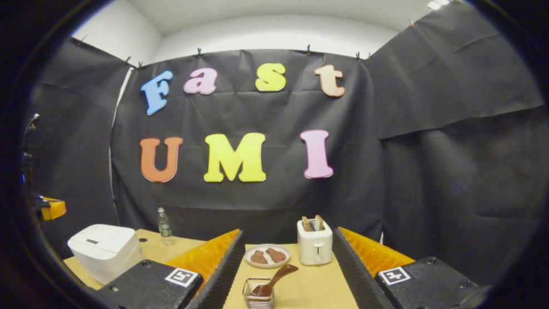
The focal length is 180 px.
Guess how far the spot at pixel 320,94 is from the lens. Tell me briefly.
The spot at pixel 320,94 sits about 102.4 cm away.
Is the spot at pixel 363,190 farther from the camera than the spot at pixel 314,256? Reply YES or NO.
YES
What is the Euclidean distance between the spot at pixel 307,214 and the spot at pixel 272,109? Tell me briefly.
roughly 71.1 cm
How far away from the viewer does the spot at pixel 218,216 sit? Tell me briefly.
It's 89.1 cm away.
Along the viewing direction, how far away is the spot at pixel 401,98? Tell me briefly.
About 76.1 cm from the camera.
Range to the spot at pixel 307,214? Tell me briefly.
92.7 cm or so.
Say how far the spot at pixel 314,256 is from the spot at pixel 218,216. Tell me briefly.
About 57.9 cm, straight-line.
